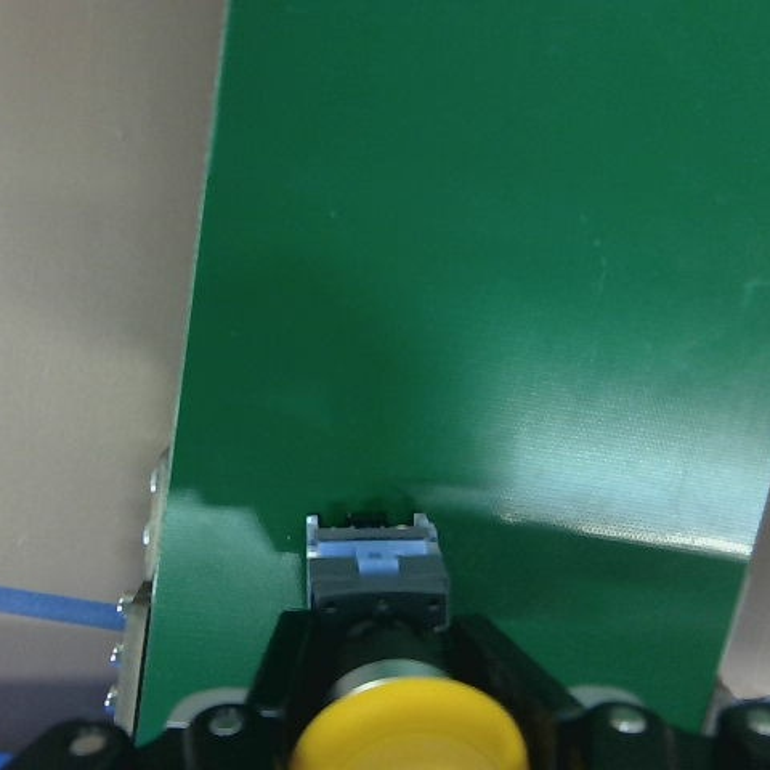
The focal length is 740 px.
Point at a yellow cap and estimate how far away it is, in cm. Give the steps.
Location: (405, 722)
Edge pixels: (310, 724), (515, 724)
Size in the image = 515 - 310 = 205 px
True size ≈ 3.2 cm
Distance = focal length * true size / size in the image = 740 * 3.2 / 205 = 11.6 cm
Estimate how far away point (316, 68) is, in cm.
16.8
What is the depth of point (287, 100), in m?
0.169
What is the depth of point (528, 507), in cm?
18.6
